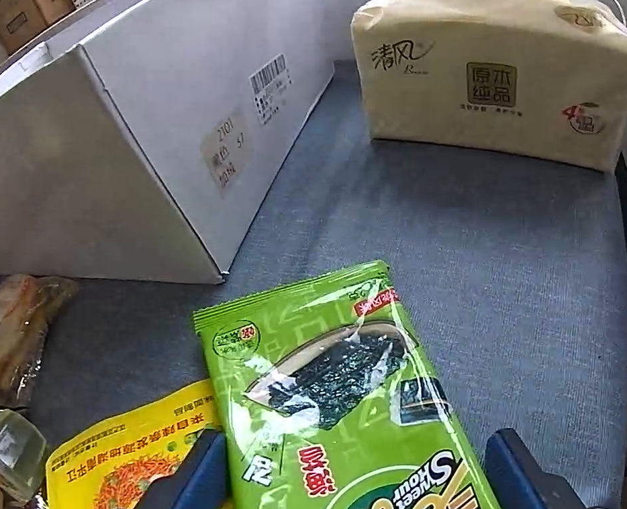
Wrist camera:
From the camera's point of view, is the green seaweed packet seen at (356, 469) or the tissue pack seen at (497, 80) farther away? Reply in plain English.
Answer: Ranking the tissue pack seen at (497, 80) and the green seaweed packet seen at (356, 469) by depth, the farther comes out as the tissue pack.
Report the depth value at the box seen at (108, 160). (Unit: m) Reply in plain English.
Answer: The camera sees the box seen at (108, 160) at a depth of 0.134 meters.
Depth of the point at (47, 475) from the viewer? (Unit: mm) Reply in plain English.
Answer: Along the camera's viewing axis, the point at (47, 475) is 121 millimeters out.
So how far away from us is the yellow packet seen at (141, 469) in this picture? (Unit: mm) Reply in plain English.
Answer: In camera coordinates, the yellow packet seen at (141, 469) has a depth of 116 millimeters.
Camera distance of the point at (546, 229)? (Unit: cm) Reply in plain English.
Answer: The point at (546, 229) lies at roughly 16.0 centimeters from the camera.
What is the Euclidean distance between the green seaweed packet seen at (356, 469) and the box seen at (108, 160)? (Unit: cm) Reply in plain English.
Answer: Going straight from the green seaweed packet seen at (356, 469) to the box seen at (108, 160) covers 13.1 centimeters.
